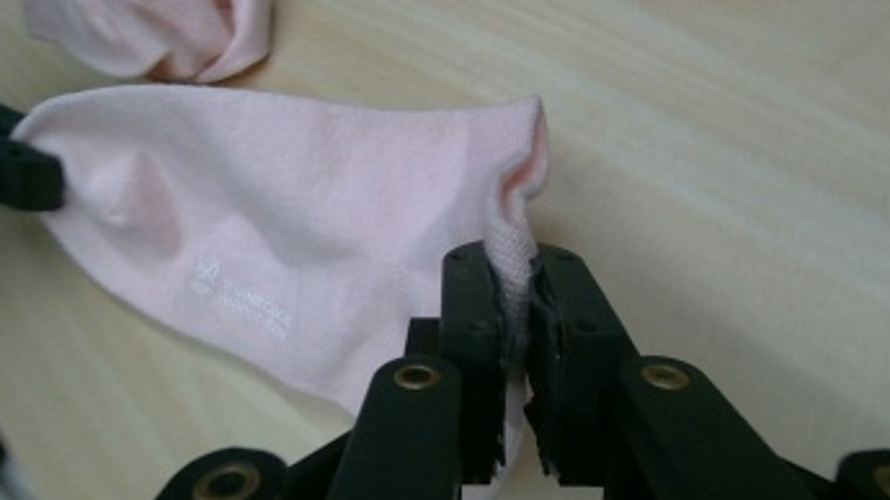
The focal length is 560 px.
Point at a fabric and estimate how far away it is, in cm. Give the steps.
Position in the image: (156, 11)
Edge pixels: (27, 14), (269, 14)
Apparent size = 269 − 27 = 242 px
Real size ≈ 8.6 cm
Distance from the camera = focal length × real size ÷ apparent size = 560 × 8.6 ÷ 242 = 19.9 cm
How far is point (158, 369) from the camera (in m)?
0.183
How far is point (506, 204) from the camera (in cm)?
10.0
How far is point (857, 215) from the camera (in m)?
0.135
